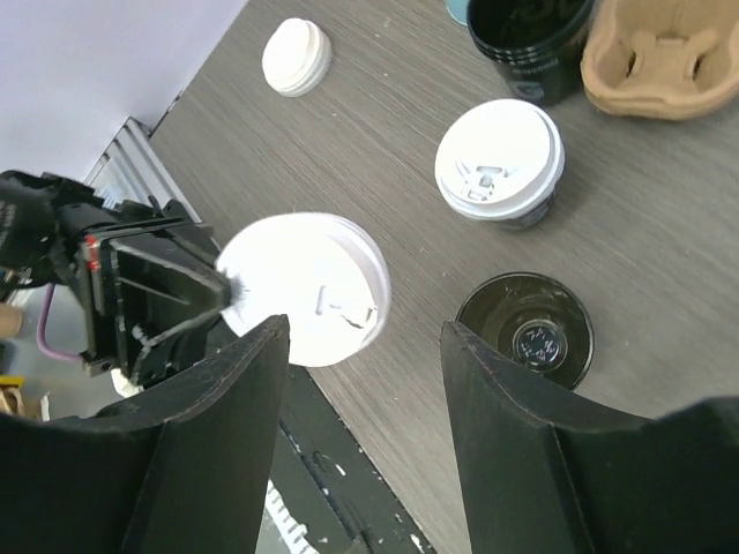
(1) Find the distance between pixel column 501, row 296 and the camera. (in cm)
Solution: Estimated at 33.2 centimetres.
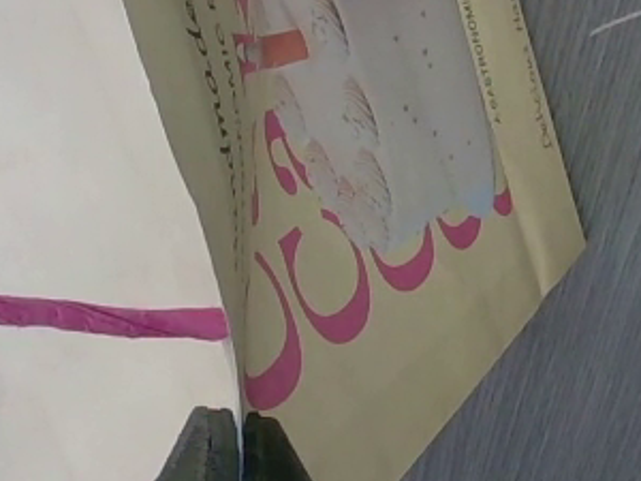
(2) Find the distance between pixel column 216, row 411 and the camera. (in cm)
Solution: Estimated at 13.9 centimetres.
